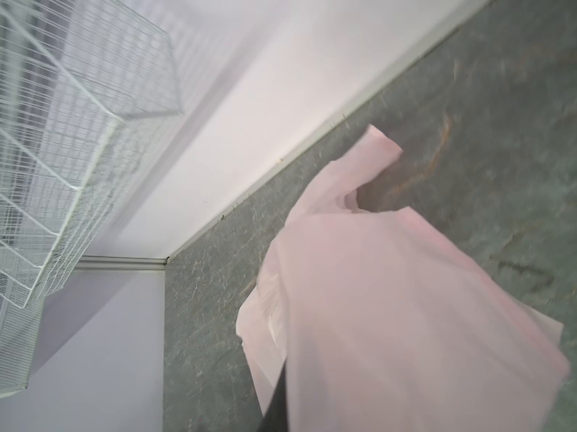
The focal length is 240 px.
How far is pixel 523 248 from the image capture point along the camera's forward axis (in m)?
0.230

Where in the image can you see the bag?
[387, 299]

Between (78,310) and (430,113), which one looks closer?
(430,113)

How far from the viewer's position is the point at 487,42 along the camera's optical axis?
27.7cm

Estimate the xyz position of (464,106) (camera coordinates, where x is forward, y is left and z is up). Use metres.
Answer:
(0.286, -0.221, 0.128)

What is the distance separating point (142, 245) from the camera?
78.1cm

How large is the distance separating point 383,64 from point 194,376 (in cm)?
74.4

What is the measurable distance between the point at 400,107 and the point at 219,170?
373 millimetres

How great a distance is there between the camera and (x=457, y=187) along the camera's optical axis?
0.279 m

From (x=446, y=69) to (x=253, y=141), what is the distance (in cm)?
33.0

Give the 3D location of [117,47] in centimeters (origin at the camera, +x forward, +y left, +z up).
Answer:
(29.8, 20.2, 18.8)

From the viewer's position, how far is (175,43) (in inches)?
12.54

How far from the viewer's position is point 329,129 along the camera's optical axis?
1.421 ft

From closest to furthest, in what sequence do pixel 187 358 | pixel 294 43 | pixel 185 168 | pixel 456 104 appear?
pixel 456 104, pixel 294 43, pixel 185 168, pixel 187 358

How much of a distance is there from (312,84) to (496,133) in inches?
10.24

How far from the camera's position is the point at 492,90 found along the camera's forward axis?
267mm

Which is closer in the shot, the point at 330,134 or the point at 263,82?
the point at 263,82

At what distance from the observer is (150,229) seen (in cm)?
70.5
